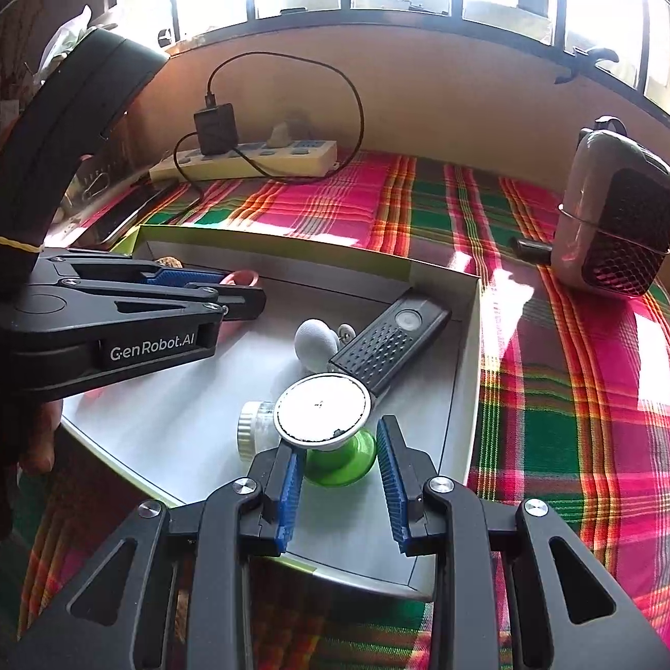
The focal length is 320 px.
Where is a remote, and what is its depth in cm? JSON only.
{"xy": [413, 319], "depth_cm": 14.8}
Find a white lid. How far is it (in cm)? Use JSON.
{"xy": [321, 410], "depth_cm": 10.4}
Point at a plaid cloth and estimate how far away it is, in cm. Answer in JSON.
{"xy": [599, 417], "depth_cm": 13.6}
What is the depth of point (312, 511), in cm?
11.6
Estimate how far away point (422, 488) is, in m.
0.08
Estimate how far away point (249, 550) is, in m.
0.07
